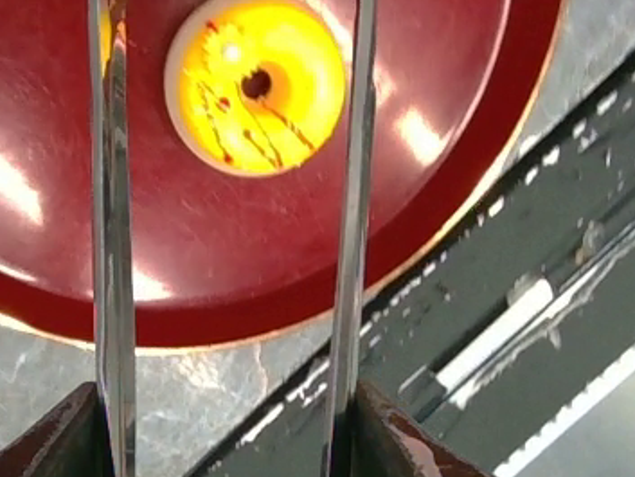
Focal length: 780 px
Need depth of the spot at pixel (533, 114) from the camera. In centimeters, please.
36.2 centimeters
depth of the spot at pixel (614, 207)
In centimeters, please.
38.7 centimeters
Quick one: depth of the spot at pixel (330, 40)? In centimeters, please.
29.3 centimeters
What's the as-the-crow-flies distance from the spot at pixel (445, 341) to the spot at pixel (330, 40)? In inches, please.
6.3 inches
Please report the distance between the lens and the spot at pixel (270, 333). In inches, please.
12.7 inches
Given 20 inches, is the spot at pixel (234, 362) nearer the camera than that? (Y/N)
Y
